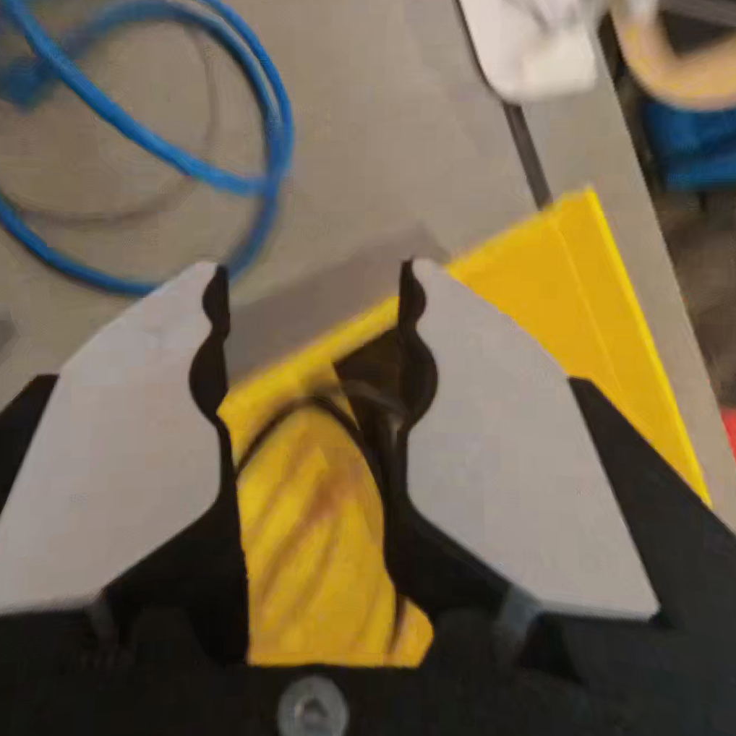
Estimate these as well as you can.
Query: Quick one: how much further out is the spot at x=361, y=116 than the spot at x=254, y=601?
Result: Looks like 64 mm.
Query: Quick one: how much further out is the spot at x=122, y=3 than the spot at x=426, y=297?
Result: Looks like 156 mm.
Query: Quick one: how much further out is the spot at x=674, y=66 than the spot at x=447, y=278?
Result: Looks like 227 mm.
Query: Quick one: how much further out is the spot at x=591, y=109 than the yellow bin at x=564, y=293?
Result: Looks like 169 mm.
